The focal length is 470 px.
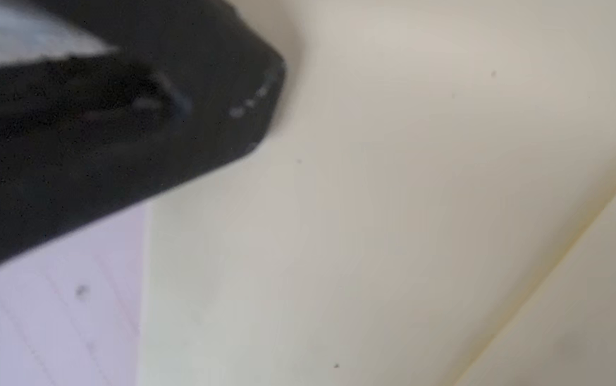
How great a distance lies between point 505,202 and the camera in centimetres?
7.7

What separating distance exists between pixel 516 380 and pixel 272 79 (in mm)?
67

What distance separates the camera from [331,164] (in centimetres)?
8.3

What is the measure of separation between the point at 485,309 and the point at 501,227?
15 millimetres

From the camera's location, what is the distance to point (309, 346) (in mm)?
93

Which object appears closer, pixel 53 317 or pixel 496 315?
pixel 496 315

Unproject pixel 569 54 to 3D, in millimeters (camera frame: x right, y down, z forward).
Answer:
(42, -21, 69)

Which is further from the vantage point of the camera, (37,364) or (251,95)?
(37,364)

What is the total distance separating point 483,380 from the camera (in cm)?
8.6

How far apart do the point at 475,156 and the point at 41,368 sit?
9.3 cm

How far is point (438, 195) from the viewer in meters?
0.080

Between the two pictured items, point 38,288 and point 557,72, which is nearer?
point 557,72

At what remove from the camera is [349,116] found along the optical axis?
80 millimetres

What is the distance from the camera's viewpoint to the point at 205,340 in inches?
3.82

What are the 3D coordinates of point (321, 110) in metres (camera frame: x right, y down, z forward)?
(0.003, -0.012, 0.081)

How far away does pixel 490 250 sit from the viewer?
0.262 ft

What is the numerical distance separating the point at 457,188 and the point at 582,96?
0.025 m

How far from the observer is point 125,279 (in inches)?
3.85

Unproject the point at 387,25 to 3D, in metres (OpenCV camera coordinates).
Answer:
(0.013, -0.025, 0.075)

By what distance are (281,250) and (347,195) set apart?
0.015 m

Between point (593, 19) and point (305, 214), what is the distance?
2.22 inches
